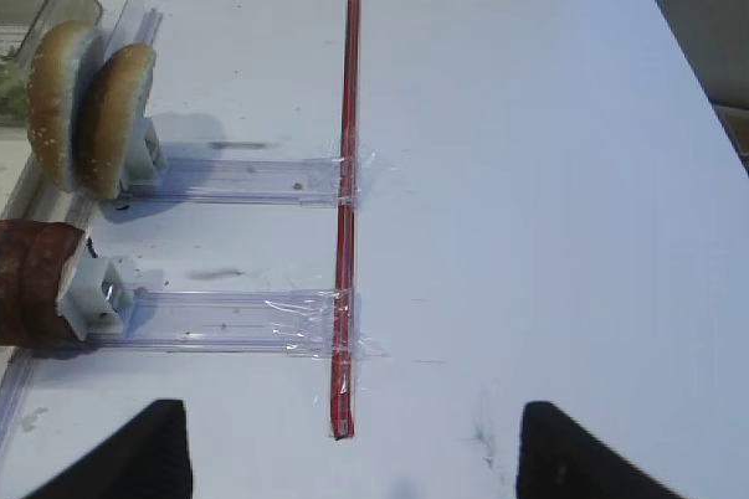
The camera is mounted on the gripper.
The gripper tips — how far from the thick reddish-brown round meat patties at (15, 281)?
22.8 cm

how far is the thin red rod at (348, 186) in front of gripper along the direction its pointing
29.6 cm

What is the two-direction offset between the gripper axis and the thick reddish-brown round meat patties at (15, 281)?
left: 15.5 cm and down: 3.0 cm

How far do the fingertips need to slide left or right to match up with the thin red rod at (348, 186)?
left: 0.2 cm

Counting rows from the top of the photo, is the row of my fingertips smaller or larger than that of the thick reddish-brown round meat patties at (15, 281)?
larger

